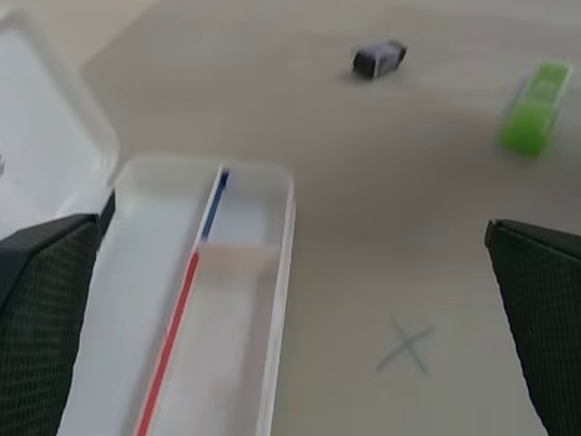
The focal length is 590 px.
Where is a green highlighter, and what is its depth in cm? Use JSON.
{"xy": [529, 121], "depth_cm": 32.9}
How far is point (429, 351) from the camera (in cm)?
21.2
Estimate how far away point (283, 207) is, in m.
0.27
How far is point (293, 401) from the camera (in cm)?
19.3
